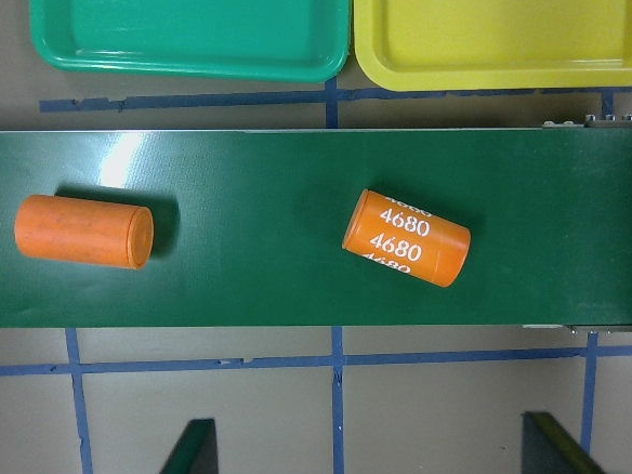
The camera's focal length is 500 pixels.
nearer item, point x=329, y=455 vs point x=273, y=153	point x=273, y=153
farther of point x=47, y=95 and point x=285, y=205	point x=47, y=95
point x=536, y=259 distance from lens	38 centimetres
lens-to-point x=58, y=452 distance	49 centimetres
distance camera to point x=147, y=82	43 centimetres
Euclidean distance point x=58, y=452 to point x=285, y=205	35 centimetres
